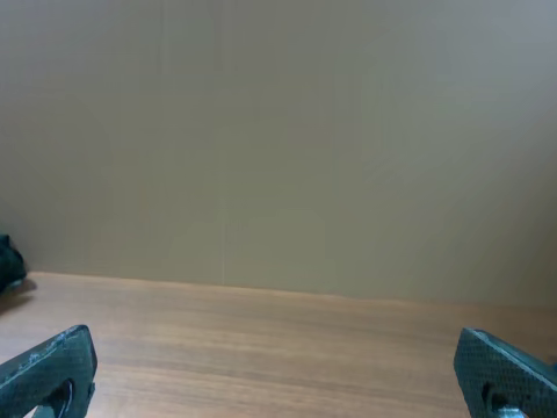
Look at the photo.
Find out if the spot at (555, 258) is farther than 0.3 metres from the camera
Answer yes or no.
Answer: yes
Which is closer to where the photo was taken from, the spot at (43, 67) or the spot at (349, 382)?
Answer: the spot at (349, 382)
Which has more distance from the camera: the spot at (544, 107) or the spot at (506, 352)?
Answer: the spot at (544, 107)
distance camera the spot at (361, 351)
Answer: 0.503 metres
